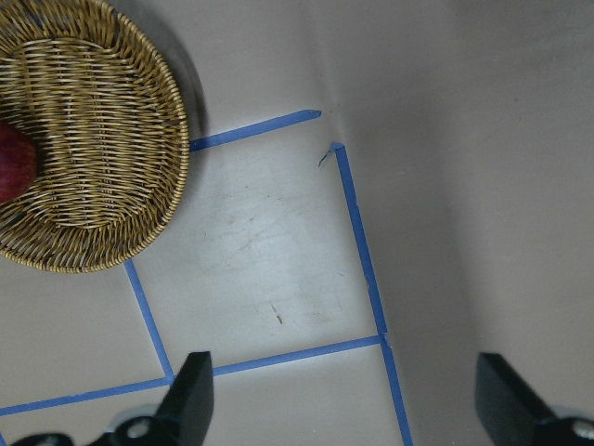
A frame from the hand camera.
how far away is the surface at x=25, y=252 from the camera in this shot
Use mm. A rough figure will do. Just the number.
411

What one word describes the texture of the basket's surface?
Woven

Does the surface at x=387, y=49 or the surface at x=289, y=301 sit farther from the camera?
surface at x=289, y=301

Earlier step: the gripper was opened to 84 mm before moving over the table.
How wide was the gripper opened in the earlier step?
The gripper was opened to 84 mm.

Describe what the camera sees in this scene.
A round wicker basket with a red object inside sits at the upper left on a pale grey surface. Strips of blue tape mark out lines on the surface. Dark gripper fingers show at the bottom edge.

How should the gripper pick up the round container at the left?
Grip the rim and keep it level.

